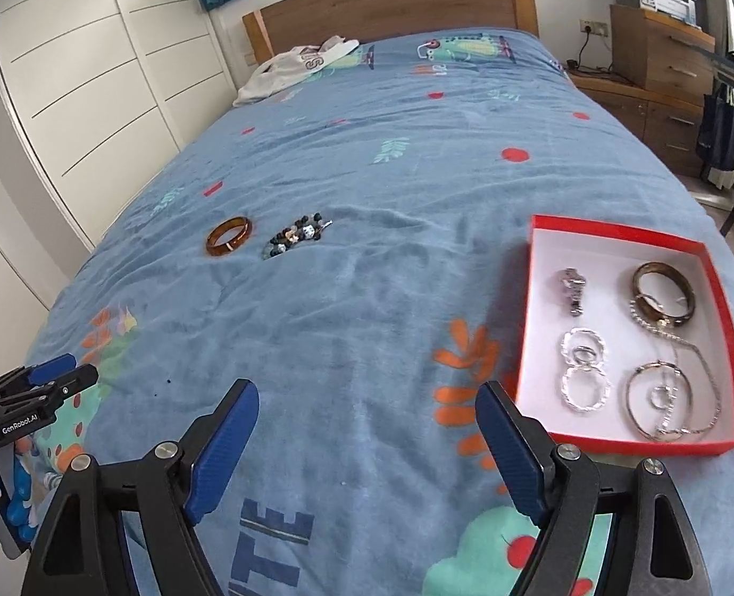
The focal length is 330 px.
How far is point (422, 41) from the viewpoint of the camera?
1.042m

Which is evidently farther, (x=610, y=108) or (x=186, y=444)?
(x=610, y=108)

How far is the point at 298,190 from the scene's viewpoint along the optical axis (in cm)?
47.0

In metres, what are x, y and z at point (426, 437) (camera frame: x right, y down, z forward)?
(0.041, 0.097, 0.210)

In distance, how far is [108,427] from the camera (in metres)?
0.278

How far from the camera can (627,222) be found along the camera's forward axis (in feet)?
0.923

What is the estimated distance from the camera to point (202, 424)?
0.265ft

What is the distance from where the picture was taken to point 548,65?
0.867 metres

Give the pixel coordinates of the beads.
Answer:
[299,237]

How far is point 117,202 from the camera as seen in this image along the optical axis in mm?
1058

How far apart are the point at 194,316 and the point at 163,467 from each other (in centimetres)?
33.3

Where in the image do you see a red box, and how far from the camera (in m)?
[617,324], 0.221 m

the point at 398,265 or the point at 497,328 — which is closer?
the point at 497,328

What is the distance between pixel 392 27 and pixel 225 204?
1478 millimetres

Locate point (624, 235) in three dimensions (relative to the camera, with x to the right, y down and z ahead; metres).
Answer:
(0.249, -0.060, 0.242)

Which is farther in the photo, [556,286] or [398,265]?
[398,265]

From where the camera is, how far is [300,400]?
25.0 cm

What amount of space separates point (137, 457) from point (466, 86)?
39.44 inches

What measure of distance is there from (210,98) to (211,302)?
1.826m

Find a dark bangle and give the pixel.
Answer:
(663, 294)
